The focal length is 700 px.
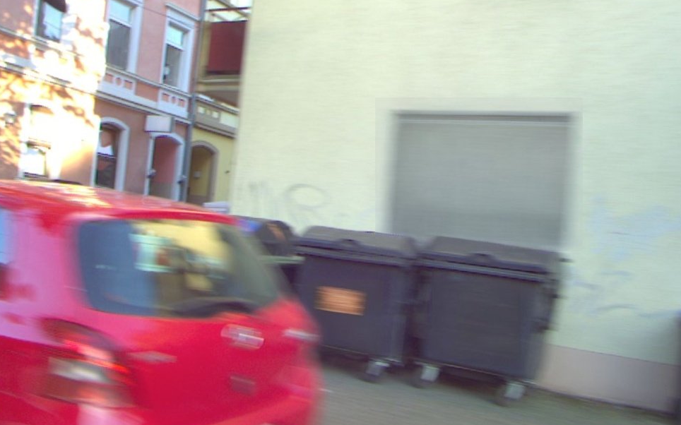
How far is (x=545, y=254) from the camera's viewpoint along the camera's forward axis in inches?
293

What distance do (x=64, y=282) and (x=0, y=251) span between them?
0.44 meters

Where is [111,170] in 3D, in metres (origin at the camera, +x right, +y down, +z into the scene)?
(-7.43, -1.30, 22.70)

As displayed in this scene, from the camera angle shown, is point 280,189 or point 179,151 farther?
point 179,151

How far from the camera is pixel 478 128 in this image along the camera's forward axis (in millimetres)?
8099

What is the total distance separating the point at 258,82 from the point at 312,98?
89 centimetres

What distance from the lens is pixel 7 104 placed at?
62.7ft

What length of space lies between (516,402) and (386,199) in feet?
9.74

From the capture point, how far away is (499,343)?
6422 mm

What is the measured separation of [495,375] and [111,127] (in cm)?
1872

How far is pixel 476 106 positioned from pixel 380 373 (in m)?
3.15

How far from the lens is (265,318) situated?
3042 mm

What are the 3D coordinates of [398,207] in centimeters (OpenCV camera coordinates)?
(69, -4, 839)

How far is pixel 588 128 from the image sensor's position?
7.44 meters

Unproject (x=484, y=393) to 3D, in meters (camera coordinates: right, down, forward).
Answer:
(1.44, 1.75, 6.88)

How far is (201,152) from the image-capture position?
27.0m

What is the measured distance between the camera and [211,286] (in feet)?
11.3

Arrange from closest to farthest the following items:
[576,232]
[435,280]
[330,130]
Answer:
[435,280] → [576,232] → [330,130]

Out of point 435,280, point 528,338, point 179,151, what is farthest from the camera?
point 179,151

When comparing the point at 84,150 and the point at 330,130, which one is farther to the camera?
the point at 84,150

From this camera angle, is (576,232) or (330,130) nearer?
(576,232)

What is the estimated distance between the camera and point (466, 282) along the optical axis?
662 cm

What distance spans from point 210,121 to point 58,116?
6645 mm
